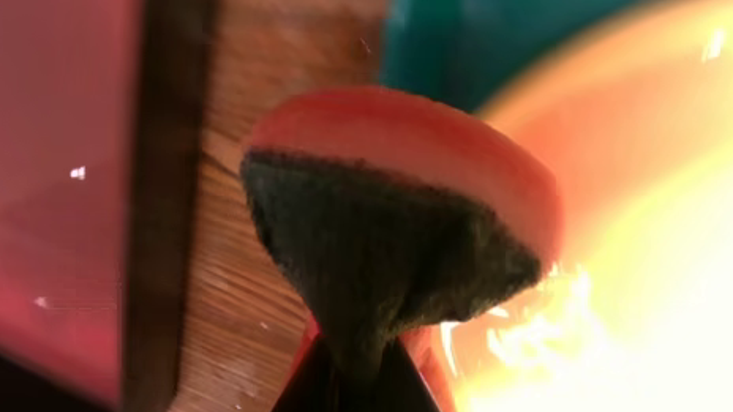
Question: Check whether the distance from the camera to the spot at column 645, row 18 exceeds 8 centimetres.
A. No
B. Yes
Answer: B

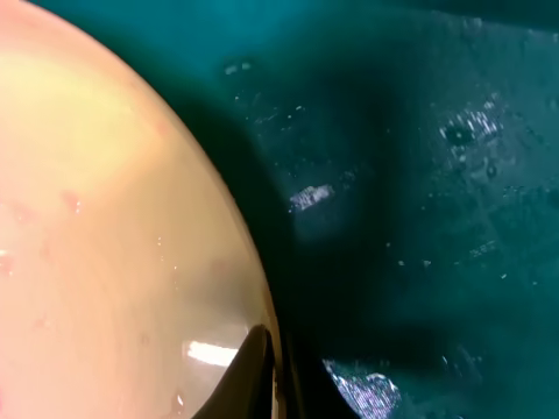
Question: Check whether the distance from the camera to the spot at column 496, row 149 exceeds 10 centimetres.
A. Yes
B. No
Answer: B

